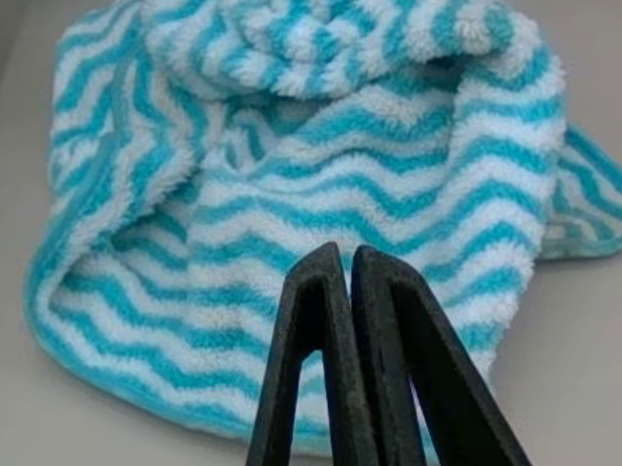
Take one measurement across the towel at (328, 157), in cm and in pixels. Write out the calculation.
Real size ≈ 19.1 cm
Edges: (73, 371), (510, 6)
Size in pixels = sqrt((510 - 73)^2 + (371 - 6)^2) = 569 px
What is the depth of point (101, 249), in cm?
32.5
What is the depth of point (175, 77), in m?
0.342
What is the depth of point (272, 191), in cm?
32.6
